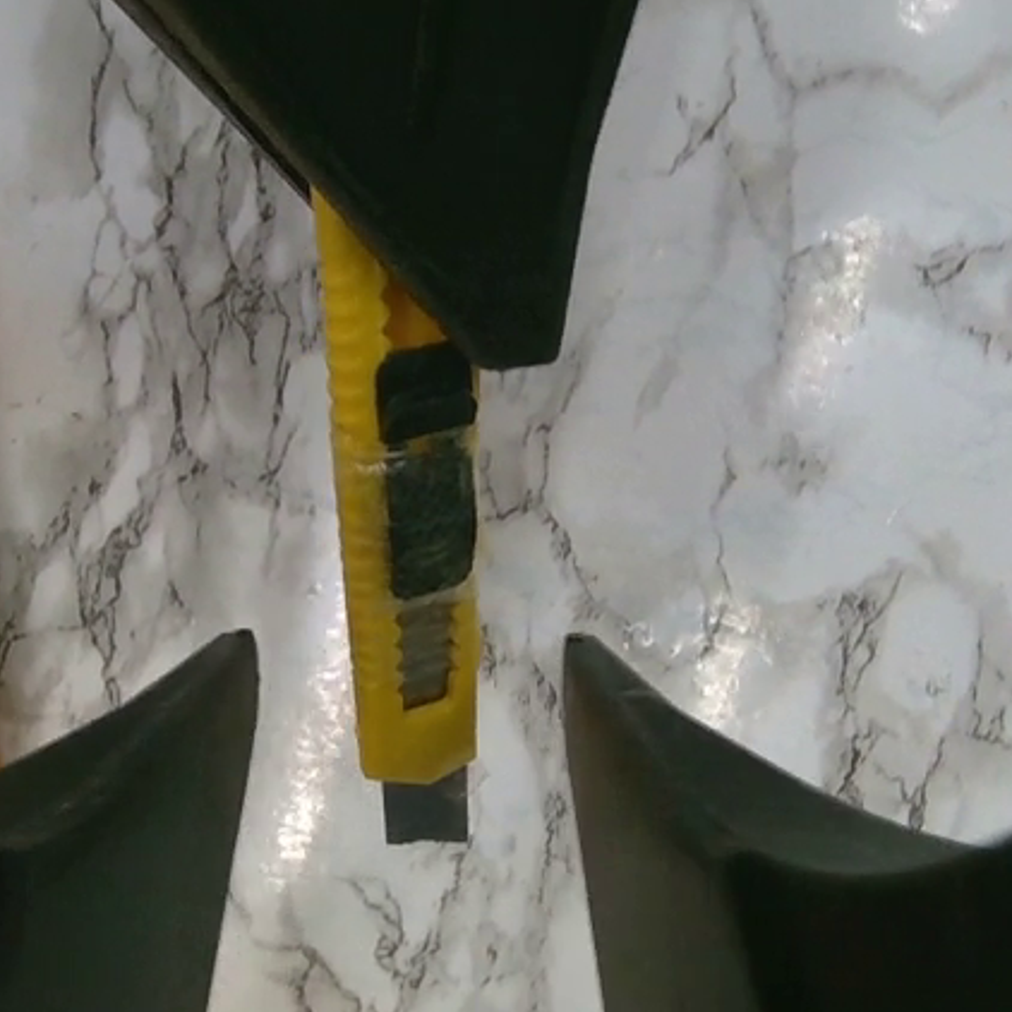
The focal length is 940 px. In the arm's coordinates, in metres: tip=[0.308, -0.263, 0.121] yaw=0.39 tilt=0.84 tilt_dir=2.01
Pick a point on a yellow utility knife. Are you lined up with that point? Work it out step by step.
Yellow utility knife: at (404, 528)
Going straight down, the gripper lands at: (408, 655)
Offset right in the picture ≈ 0.000 m
Offset up in the picture ≈ 0.022 m
Picture right, in the arm's axes = (cos(yaw), sin(yaw)) = (cos(0.39), sin(0.39)) = (0.925, 0.380)
Picture up, in the arm's axes = (-sin(yaw), cos(yaw)) = (-0.380, 0.925)
Move = offset right × picture right + offset up × picture up = 0.000 × (0.925, 0.380) + 0.022 × (-0.380, 0.925) = (-0.008, 0.020) m
Target = tip + move = (0.308, -0.263) + (-0.008, 0.020) = (0.300, -0.243) m
Length of the move = √((-0.008)² + 0.020²) = 0.022 m
Lined up (within 0.02 m)? 0.022 ≥ 0.02, so no
